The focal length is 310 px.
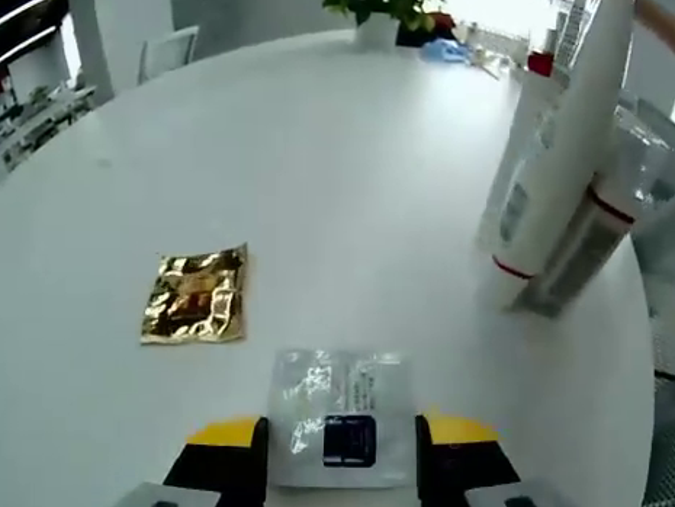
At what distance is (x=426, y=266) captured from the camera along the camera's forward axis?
0.569 ft

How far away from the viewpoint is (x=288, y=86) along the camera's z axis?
44.4cm

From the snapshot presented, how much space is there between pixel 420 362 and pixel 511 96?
624 mm

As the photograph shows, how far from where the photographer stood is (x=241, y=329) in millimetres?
145

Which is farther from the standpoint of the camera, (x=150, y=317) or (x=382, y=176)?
(x=382, y=176)

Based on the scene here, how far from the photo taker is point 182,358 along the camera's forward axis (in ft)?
0.436

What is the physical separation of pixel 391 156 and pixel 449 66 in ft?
2.026

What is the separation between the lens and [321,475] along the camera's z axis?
0.096 meters

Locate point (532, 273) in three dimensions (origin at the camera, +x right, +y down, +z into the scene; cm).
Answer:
(9.3, 0.7, 12.5)

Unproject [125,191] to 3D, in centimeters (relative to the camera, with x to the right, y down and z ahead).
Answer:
(-20.6, -6.7, 24.6)

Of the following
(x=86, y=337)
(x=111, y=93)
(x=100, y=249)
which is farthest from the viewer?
(x=111, y=93)

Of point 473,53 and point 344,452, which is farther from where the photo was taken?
point 473,53

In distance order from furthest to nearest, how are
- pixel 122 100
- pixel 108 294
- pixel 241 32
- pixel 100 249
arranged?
pixel 241 32, pixel 122 100, pixel 100 249, pixel 108 294

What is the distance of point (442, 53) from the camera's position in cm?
70.8

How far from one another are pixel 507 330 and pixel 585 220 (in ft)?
0.236

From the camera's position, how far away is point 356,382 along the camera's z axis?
123 millimetres

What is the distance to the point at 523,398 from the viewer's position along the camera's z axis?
11.6cm

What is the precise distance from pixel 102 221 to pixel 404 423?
27.9cm

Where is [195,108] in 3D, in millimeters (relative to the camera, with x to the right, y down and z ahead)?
(-216, -231, 403)

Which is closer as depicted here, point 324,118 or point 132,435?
point 132,435

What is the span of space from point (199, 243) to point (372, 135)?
20.0 centimetres

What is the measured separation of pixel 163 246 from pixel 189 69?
85.4 cm

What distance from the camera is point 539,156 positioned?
0.096m
